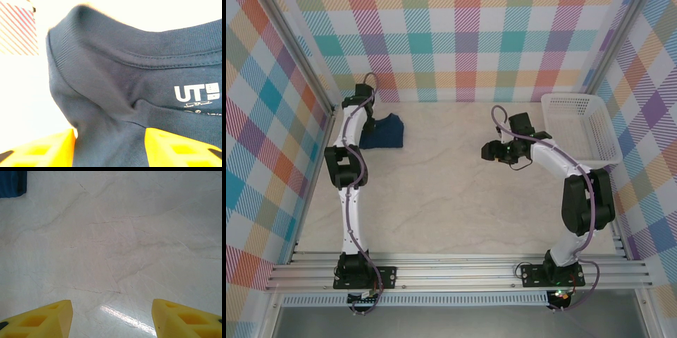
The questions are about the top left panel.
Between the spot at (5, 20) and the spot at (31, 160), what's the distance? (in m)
0.253 m
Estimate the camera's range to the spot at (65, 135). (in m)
0.078 m
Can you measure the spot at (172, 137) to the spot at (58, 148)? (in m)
0.061 m
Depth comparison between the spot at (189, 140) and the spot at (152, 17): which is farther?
the spot at (152, 17)
